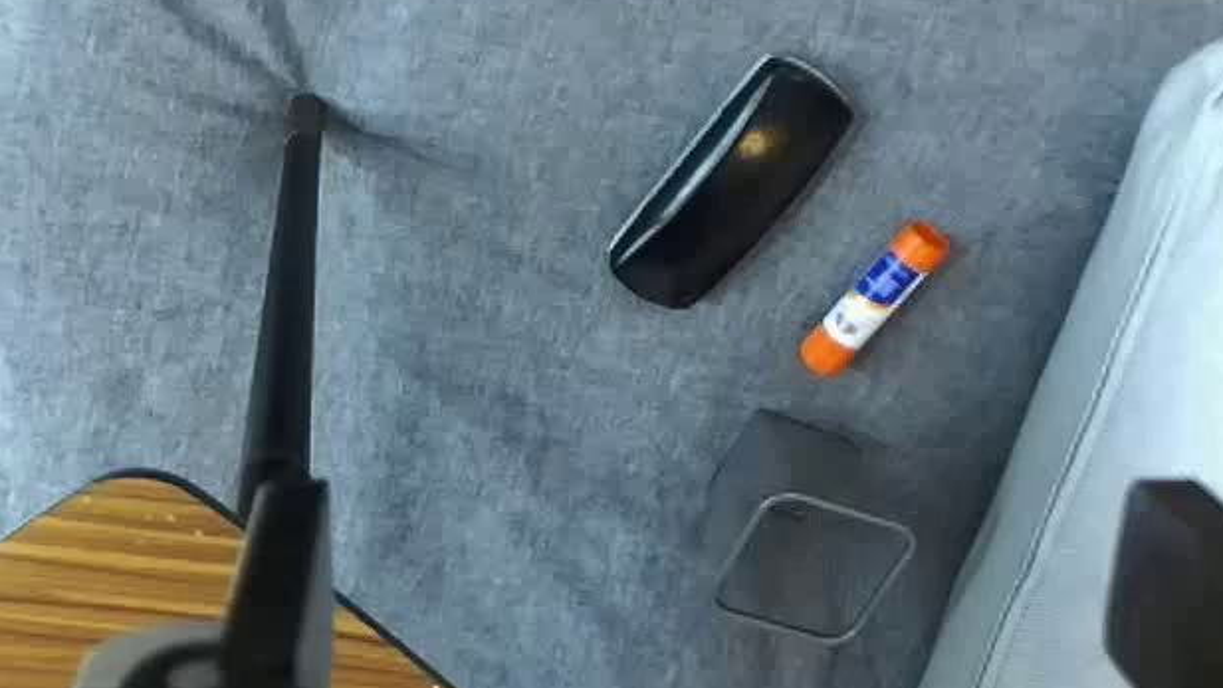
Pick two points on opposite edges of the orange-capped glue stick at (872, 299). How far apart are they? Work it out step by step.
Real span ≈ 10.8 cm
Opposite edges: (810, 370), (935, 229)
Span in the image = √((935 - 810)² + (370 - 229)²) = 188 px
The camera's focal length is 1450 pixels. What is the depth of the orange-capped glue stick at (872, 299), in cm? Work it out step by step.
Distance from the camera = focal length · real span / span in the image = 1450 · 10.8 / 188 = 83.3 cm
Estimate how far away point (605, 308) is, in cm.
86.3
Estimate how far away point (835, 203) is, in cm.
83.5
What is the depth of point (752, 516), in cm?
85.9
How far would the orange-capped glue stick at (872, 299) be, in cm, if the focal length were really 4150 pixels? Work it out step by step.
Distance from the camera = focal length · real span / span in the image = 4150 · 10.8 / 188 = 238.4 cm
